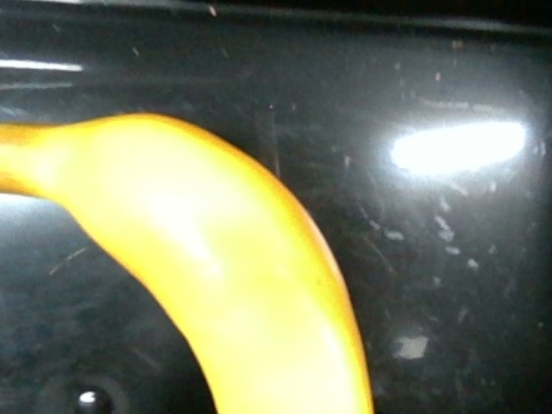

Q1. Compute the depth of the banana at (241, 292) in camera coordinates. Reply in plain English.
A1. About 0.117 metres.

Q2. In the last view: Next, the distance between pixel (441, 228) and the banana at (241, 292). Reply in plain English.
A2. About 0.065 metres.

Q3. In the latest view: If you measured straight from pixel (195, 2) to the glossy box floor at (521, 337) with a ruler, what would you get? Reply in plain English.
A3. About 0.126 metres apart.

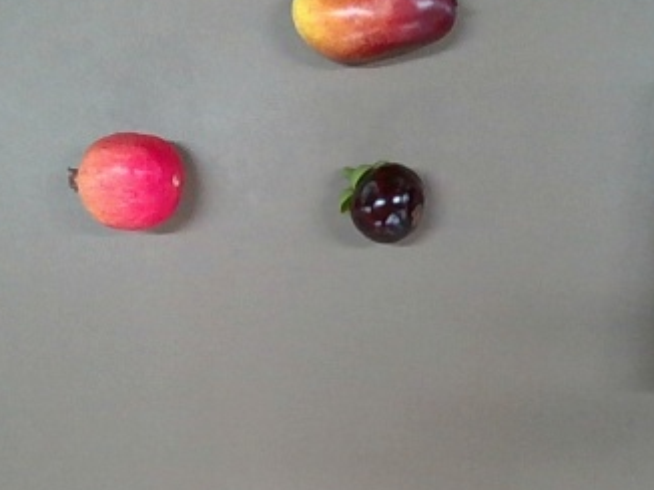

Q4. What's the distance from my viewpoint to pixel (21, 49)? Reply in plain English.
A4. Estimated at 0.647 metres.

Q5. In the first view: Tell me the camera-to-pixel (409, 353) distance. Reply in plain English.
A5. Estimated at 0.154 metres.

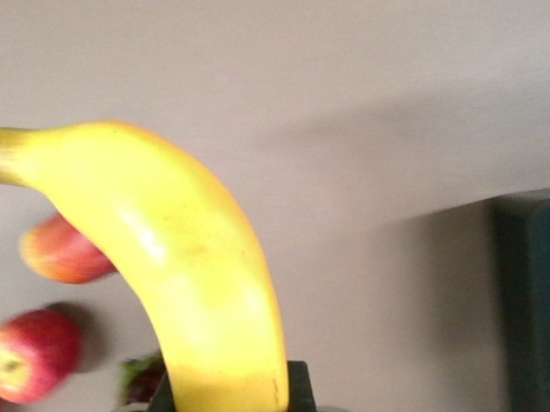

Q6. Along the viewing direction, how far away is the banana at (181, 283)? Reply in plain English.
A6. The camera is 0.126 metres from the banana at (181, 283).

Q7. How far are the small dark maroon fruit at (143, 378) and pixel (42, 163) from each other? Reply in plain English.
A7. It's about 0.271 metres.

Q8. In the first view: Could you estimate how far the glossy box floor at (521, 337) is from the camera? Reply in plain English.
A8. Somewhere near 0.153 metres.

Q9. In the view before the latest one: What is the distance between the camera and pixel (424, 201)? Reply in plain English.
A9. I'd estimate 0.601 metres.

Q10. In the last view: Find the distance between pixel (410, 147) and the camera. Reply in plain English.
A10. That's 0.353 metres.

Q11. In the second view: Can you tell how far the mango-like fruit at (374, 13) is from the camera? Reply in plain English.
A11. 0.574 metres or so.

